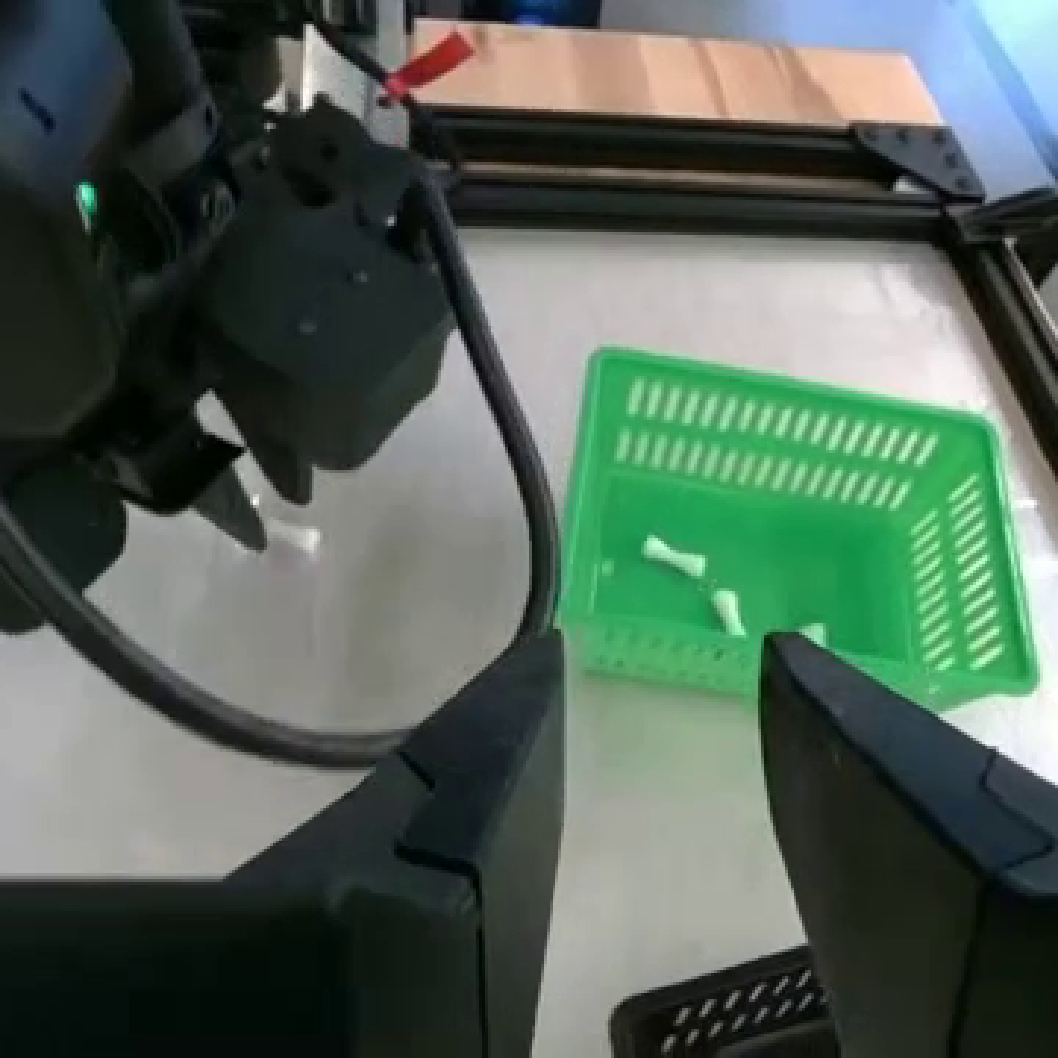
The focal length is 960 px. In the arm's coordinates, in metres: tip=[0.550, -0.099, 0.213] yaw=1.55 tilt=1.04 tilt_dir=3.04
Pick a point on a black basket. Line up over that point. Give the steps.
Black basket: at (747, 1009)
Going straight down, the gripper lands at: (534, 1034)
Error right in the picture ≈ 0.052 m
Error up in the picture ≈ 0.000 m
Picture right, in the arm's axes = (cos(yaw), sin(yaw)) = (cos(1.55), sin(1.55)) = (0.021, 1.000)
Picture up, in the arm's axes = (-sin(yaw), cos(yaw)) = (-1.000, 0.021)
Move = error right × picture right + error up × picture up = 0.052 × (0.021, 1.000) + 0.000 × (-1.000, 0.021) = (0.001, 0.052) m
Target = tip + move = (0.550, -0.099) + (0.001, 0.052) = (0.551, -0.047) m
Distance to move = √(0.001² + 0.052²) = 0.052 m
Lined up before moving (within 0.02 m)? 0.052 ≥ 0.02, so no
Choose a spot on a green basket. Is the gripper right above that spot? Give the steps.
Green basket: at (824, 486)
Going straight down, the gripper lands at: (534, 1034)
Error right in the picture ≈ 0.104 m
Error up in the picture ≈ 0.191 m
Picture right, in the arm's axes = (cos(yaw), sin(yaw)) = (cos(1.55), sin(1.55)) = (0.021, 1.000)
Picture up, in the arm's axes = (-sin(yaw), cos(yaw)) = (-1.000, 0.021)
Move = error right × picture right + error up × picture up = 0.104 × (0.021, 1.000) + 0.191 × (-1.000, 0.021) = (-0.189, 0.108) m
Target = tip + move = (0.550, -0.099) + (-0.189, 0.108) = (0.361, 0.009) m
Distance to move = √((-0.189)² + 0.108²) = 0.218 m
Lined up (within 0.02 m)? 0.218 ≥ 0.02, so no
